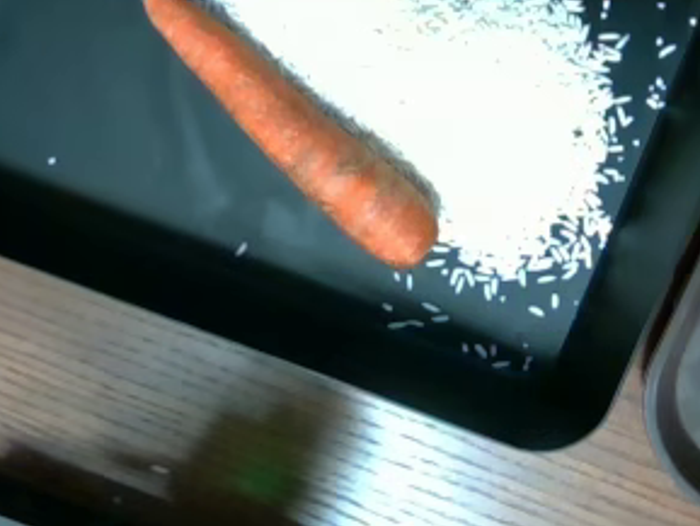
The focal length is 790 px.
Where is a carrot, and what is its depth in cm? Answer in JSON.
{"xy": [366, 195], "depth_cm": 26.7}
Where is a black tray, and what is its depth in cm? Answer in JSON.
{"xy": [27, 129], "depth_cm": 30.1}
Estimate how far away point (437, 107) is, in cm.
28.3
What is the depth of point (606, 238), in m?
0.285
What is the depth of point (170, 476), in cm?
31.6
